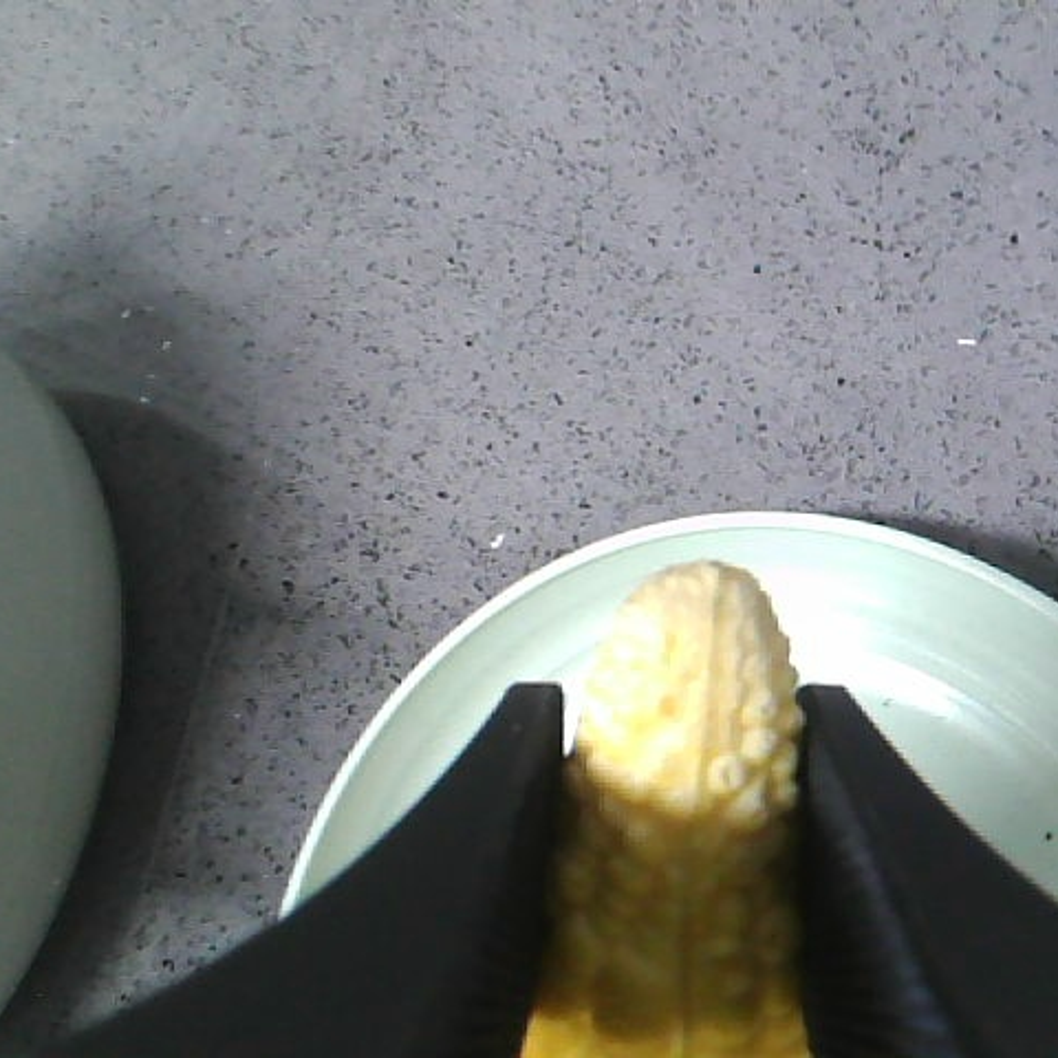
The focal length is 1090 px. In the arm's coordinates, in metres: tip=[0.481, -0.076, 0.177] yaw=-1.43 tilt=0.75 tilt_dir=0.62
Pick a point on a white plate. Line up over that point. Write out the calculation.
White plate: at (1019, 710)
Spot straight below the gripper: (683, 765)
Gap right in the picture: about 0.028 m
Gap up in the picture: about 0.013 m
Picture right, in the arm's axes = (cos(yaw), sin(yaw)) = (cos(-1.43), sin(-1.43)) = (0.140, -0.990)
Picture up, in the arm's axes = (-sin(yaw), cos(yaw)) = (0.990, 0.140)
Move = gap right * picture right + gap up * picture up = 0.028 * (0.140, -0.990) + 0.013 * (0.990, 0.140) = (0.017, -0.026) m
Target = tip + move = (0.481, -0.076) + (0.017, -0.026) = (0.498, -0.102) m
Distance to move = sqrt(0.017^2 + (-0.026)^2) = 0.031 m
Lined up to begin with (within 0.02 m)? 0.031 >= 0.02, so no
